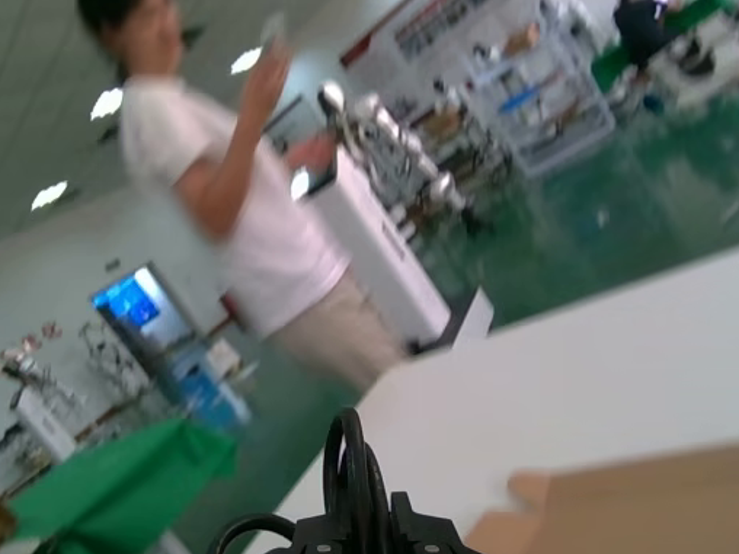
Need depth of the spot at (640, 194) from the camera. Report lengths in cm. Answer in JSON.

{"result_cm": 346.3}

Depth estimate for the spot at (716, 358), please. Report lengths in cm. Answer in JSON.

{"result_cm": 54.7}

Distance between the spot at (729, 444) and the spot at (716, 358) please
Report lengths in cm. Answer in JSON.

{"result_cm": 12.9}

